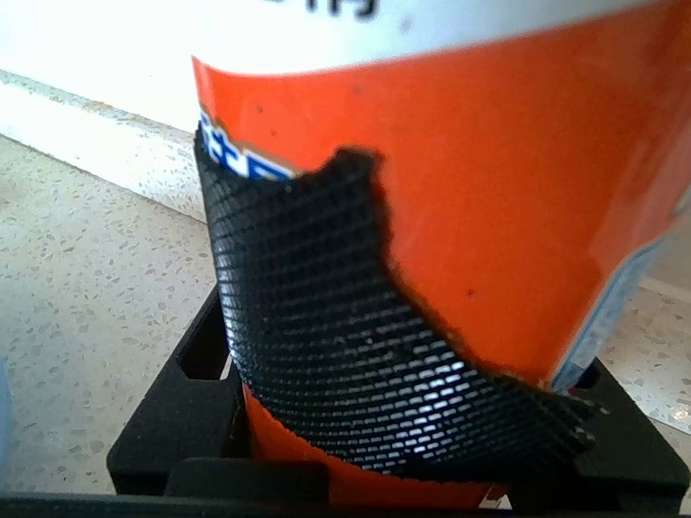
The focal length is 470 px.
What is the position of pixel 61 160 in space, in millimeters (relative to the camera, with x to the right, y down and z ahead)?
(-170, -59, 275)

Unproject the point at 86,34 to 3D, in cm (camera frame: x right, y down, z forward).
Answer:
(-12.1, -10.5, 21.5)

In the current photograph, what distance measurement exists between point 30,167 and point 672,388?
0.33 m

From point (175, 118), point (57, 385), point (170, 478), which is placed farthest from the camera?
point (175, 118)

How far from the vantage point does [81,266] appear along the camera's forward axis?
21.2 centimetres

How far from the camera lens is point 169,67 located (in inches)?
8.09

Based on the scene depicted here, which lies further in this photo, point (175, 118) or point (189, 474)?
point (175, 118)

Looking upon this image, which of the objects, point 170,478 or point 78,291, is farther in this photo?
point 78,291

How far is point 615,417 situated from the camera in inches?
3.30

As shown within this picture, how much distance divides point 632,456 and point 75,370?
6.96 inches

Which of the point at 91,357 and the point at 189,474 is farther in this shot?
the point at 91,357

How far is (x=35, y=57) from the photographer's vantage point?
9.56 inches

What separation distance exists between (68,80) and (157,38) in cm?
7.9

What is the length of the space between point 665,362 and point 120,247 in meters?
0.23

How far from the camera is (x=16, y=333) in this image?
184 mm

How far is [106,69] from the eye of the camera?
226mm

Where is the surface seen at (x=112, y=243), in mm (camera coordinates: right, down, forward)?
(-113, -8, 224)

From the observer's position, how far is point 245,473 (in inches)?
2.67

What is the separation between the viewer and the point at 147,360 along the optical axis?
0.18 meters

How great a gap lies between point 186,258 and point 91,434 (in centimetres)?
8.7

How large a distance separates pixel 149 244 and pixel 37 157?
0.399ft

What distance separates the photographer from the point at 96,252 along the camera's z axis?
0.22 m

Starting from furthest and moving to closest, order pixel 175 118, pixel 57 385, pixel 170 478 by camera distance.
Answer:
pixel 175 118 → pixel 57 385 → pixel 170 478
